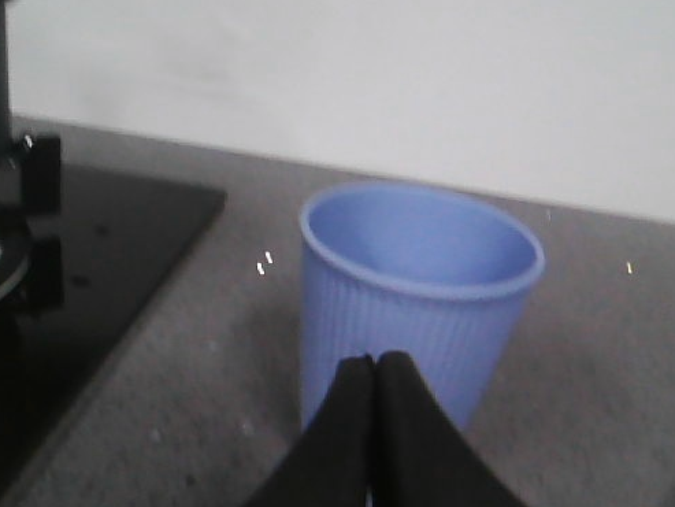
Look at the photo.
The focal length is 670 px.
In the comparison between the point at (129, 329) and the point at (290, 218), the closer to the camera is the point at (129, 329).
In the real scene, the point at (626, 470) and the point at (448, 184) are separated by 32.2 cm, point to point.
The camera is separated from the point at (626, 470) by 28.1 cm.
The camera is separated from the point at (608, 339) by 37.7 cm.
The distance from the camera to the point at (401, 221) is 26.7 cm.
